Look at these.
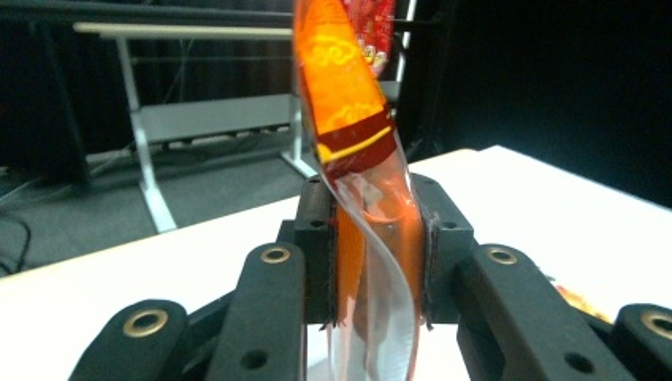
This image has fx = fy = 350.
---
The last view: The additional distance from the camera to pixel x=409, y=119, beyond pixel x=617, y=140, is 60.6 cm.
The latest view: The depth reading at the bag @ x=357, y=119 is 7.1 cm.
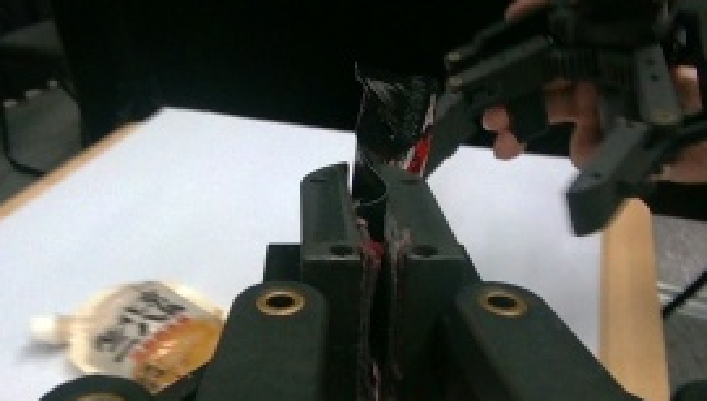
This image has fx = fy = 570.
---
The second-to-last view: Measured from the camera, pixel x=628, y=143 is 94.7 cm away.
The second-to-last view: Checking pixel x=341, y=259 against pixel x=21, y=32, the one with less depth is pixel x=341, y=259.
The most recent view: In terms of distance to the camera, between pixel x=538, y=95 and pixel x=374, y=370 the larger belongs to pixel x=538, y=95.
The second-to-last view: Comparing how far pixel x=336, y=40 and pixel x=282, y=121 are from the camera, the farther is pixel x=282, y=121.
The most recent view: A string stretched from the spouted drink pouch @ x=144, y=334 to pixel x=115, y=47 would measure 135.7 cm.
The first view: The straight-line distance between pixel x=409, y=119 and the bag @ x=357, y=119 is 156.8 cm.
